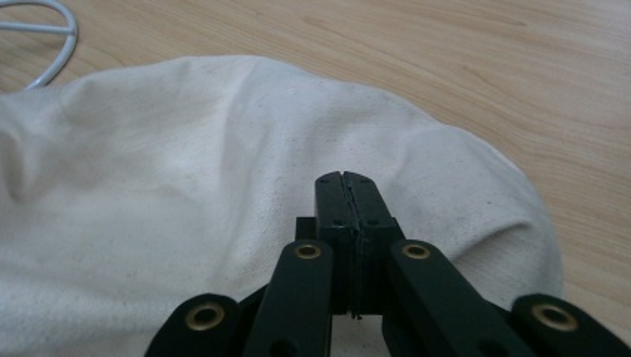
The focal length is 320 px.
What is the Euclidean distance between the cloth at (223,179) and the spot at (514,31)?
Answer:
21 centimetres
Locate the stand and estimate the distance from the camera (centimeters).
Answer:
I can't answer that: there isn't a stand in the photo.
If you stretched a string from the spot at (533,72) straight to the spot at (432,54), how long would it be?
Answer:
6 centimetres
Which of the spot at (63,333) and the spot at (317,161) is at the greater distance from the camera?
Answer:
the spot at (317,161)
